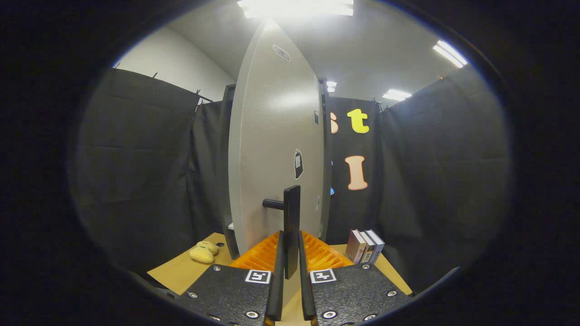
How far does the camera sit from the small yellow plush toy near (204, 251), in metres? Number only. 0.526
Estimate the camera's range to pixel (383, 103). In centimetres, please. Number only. 111.3
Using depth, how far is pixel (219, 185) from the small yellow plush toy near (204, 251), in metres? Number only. 0.455
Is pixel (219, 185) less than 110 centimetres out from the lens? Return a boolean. True
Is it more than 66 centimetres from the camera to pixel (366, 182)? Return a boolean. True
